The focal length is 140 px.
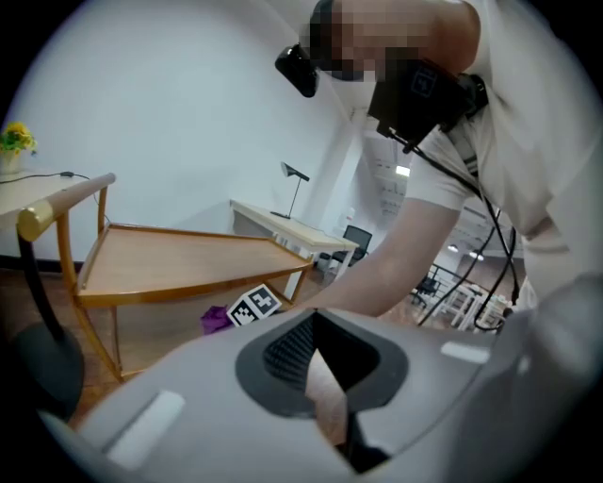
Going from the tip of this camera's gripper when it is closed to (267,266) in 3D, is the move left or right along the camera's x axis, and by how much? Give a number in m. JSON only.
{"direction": "left", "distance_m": 0.117}

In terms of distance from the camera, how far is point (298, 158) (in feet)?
5.07

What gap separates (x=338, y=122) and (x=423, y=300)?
3.57 m

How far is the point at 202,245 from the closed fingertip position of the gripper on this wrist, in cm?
38.9

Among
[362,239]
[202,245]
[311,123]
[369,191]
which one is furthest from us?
[369,191]

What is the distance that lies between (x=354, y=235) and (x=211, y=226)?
6.497 ft

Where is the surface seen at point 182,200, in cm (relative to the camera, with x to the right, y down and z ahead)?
(-91.9, -30.4, 85.8)

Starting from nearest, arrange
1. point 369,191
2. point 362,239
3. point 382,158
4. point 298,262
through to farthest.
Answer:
point 298,262, point 362,239, point 382,158, point 369,191

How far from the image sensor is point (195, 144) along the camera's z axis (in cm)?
76.4

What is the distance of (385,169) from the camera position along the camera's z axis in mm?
3303

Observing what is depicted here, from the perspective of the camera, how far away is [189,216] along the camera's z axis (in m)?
0.94

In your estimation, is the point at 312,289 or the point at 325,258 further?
the point at 325,258

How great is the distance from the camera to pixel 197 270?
0.813 feet

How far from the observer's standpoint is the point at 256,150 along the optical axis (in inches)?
45.20

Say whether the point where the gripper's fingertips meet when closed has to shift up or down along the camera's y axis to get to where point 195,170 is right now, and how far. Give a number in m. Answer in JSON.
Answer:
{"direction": "up", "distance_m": 0.582}

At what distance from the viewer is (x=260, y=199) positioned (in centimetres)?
140.4

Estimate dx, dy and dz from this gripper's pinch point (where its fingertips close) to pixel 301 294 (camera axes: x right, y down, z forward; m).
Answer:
(-0.043, 0.538, 1.384)

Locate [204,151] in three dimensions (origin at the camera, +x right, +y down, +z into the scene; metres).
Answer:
(-0.748, -0.674, 0.838)

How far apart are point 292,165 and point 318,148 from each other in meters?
0.54

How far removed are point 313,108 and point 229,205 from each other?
1519mm

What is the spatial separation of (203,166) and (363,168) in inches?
126.44

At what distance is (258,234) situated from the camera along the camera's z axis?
1.53 metres

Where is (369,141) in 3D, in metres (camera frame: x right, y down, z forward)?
(1.433, -2.183, 2.573)

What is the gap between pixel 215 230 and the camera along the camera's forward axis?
3.789ft

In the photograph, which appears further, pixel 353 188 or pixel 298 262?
pixel 353 188

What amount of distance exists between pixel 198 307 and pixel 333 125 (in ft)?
8.09
